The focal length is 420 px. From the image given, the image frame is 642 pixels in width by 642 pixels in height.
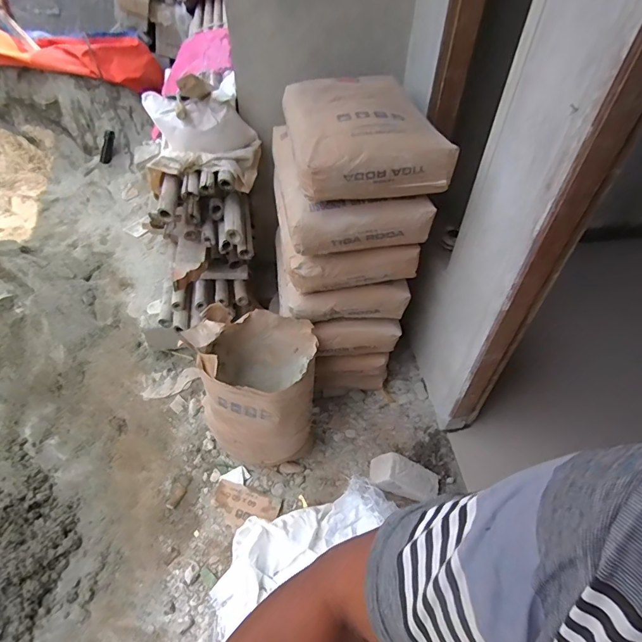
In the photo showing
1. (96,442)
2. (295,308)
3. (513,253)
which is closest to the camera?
(513,253)

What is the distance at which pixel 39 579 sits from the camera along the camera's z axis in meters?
1.314

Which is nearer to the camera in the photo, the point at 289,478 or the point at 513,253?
the point at 513,253

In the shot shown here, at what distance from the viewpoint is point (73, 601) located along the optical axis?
127.6 centimetres

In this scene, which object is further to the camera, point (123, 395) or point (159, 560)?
point (123, 395)

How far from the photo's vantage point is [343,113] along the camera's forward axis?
0.991 meters

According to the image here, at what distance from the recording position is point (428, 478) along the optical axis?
1.354 m

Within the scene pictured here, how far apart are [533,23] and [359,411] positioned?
1.186 meters

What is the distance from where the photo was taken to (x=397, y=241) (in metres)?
1.069

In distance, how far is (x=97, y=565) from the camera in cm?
133.2

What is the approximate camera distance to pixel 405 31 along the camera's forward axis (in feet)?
4.169

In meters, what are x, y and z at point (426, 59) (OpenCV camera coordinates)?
(0.314, -0.781, 1.247)

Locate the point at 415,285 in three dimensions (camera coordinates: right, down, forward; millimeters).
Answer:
(322, -120, 1433)

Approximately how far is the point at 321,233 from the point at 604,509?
901 mm

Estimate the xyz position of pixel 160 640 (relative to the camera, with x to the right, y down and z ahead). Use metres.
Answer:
(-0.453, 0.902, 1.181)

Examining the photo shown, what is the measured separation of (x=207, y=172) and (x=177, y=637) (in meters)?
1.389

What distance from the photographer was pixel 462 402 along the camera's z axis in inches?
52.41

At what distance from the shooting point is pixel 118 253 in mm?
2261

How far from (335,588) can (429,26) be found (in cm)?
139.1

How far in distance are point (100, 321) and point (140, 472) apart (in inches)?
29.21

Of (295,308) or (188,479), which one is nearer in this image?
(295,308)

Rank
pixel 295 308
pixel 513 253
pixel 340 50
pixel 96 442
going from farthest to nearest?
pixel 96 442
pixel 340 50
pixel 295 308
pixel 513 253

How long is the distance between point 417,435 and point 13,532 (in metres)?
1.379
